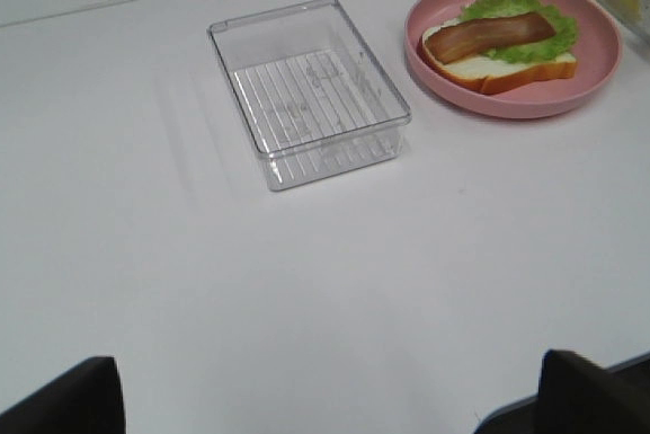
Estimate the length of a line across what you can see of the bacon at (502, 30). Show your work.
Real span ≈ 12.5 cm
Edge pixels: (428, 49), (546, 20)
Apparent span = √((546 - 428)² + (49 - 20)²) = 122 px
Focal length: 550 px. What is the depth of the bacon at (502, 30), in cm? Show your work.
Distance = focal length × real span / apparent span = 550 × 12.5 / 122 = 56.4 cm
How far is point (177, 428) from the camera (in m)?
0.358
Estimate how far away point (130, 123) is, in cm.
53.2
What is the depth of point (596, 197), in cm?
46.9
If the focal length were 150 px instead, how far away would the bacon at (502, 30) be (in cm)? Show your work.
Distance = focal length × real span / apparent span = 150 × 12.5 / 122 = 15.4 cm
